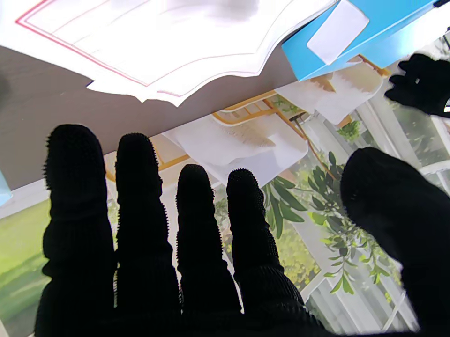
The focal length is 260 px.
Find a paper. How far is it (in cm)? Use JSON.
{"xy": [347, 21], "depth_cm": 29.3}
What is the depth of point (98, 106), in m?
0.259
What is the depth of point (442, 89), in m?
0.324
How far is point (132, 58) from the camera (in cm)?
19.4
